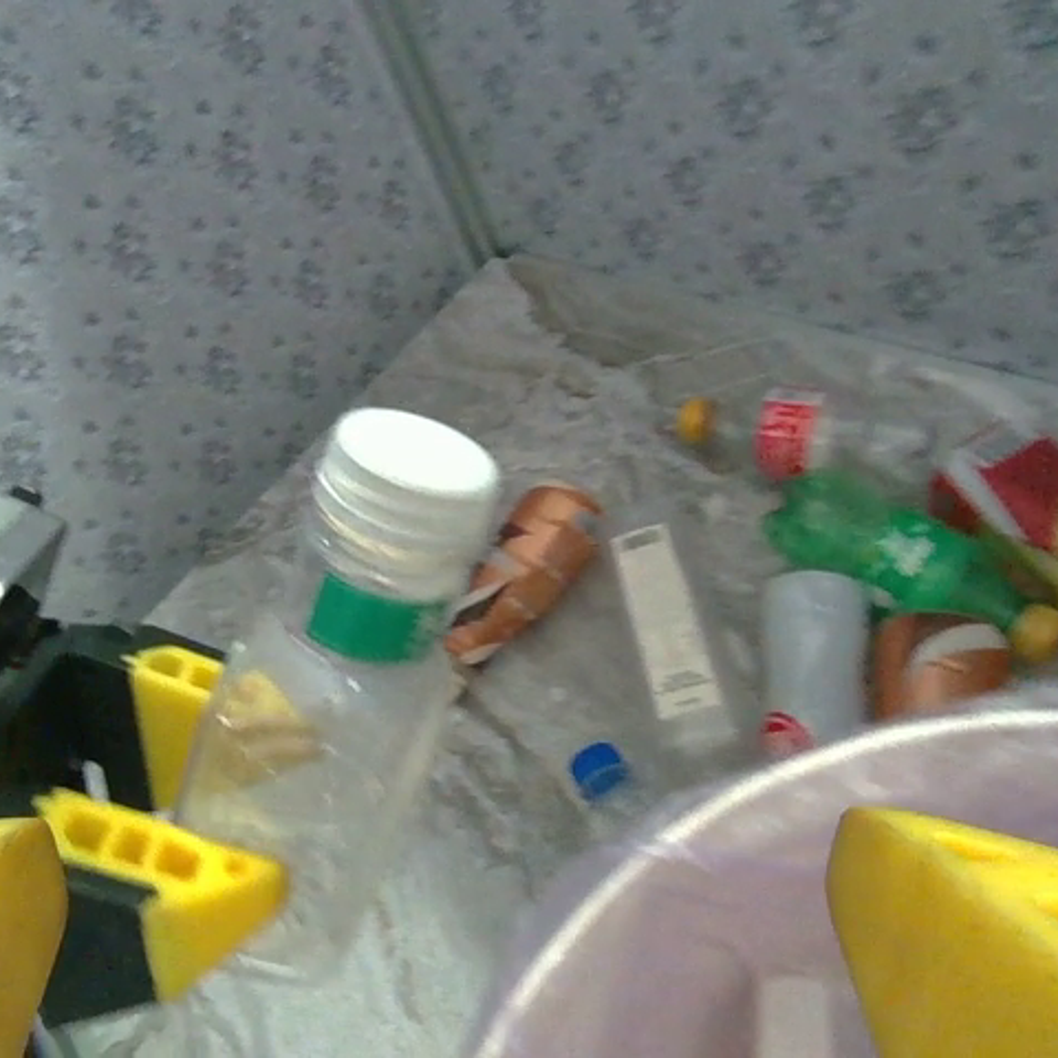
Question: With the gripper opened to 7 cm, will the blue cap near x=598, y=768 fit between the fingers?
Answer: yes

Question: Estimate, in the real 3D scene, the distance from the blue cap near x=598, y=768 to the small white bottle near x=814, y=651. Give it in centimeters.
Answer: 13.2 cm

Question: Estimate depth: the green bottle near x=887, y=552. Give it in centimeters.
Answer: 46.4 cm

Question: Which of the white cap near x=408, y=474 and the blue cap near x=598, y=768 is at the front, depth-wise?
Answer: the white cap

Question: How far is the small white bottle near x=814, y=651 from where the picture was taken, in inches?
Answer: 17.8 in

